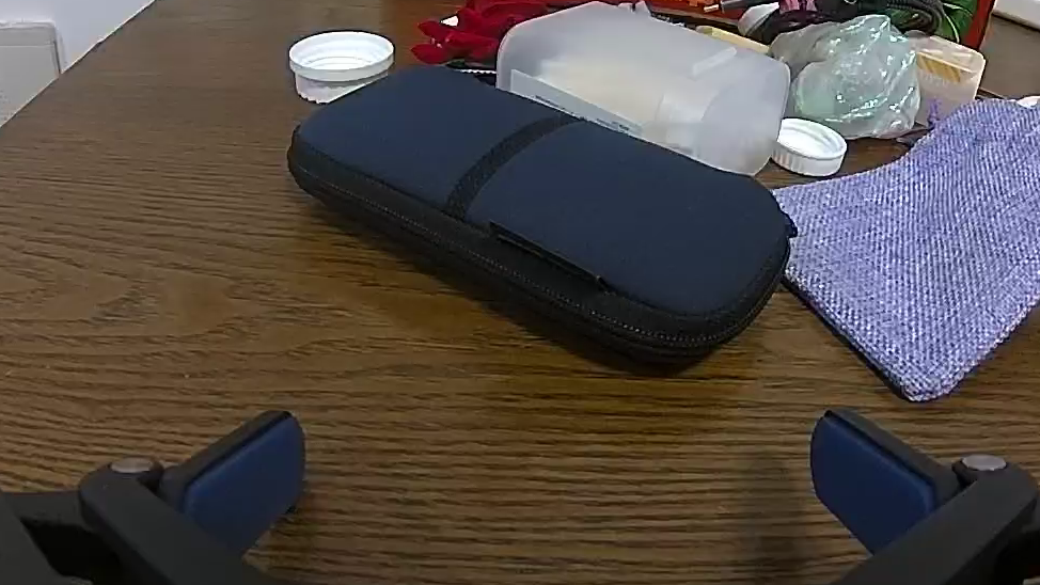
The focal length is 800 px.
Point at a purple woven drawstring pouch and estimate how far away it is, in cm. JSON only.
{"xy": [952, 233], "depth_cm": 23.1}
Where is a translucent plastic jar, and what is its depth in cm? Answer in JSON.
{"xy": [654, 83], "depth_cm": 24.2}
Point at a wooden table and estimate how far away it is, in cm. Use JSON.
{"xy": [66, 275], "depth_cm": 19.8}
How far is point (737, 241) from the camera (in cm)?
19.4
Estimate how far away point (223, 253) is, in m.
0.214
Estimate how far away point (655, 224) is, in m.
0.195
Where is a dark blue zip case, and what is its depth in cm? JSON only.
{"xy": [557, 222], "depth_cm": 19.3}
